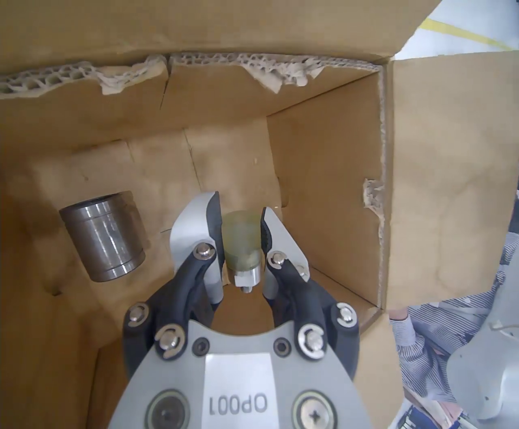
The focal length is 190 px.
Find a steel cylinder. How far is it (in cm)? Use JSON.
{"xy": [101, 236], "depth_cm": 16.0}
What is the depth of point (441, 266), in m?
0.175
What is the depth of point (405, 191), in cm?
15.7
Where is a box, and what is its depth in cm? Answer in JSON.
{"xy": [324, 183], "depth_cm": 21.1}
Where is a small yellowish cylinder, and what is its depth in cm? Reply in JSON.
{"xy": [241, 239], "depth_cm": 11.0}
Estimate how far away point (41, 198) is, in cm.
17.2
